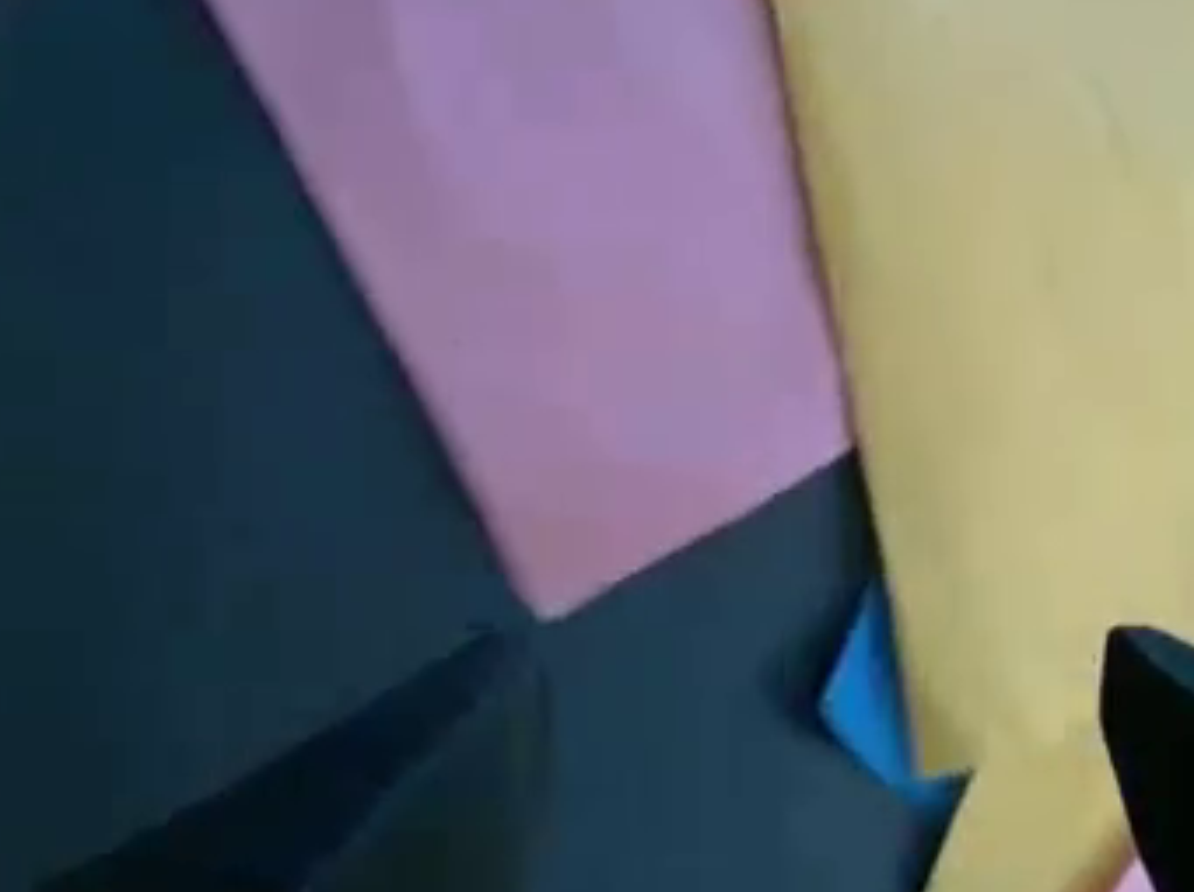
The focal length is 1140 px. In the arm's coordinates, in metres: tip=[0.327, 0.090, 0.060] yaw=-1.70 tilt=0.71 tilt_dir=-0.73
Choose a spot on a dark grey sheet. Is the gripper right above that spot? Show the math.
Dark grey sheet: at (64, 446)
Going straight down, the gripper lands at: (609, 689)
Gap right in the image ≈ -0.073 m
Gap up in the image ≈ 0.028 m
Image right, in the arm's axes = (cos(yaw), sin(yaw)) = (cos(-1.70), sin(-1.70)) = (-0.129, -0.992)
Image up, in the arm's axes = (-sin(yaw), cos(yaw)) = (0.992, -0.129)
Move = gap right × image right + gap up × image up = -0.073 × (-0.129, -0.992) + 0.028 × (0.992, -0.129) = (0.037, 0.069) m
New position = tip + move = (0.327, 0.090) + (0.037, 0.069) = (0.364, 0.159) m
Length of the move = √(0.037² + 0.069²) = 0.078 m
Lined up (within 0.02 m)? 0.078 ≥ 0.02, so no
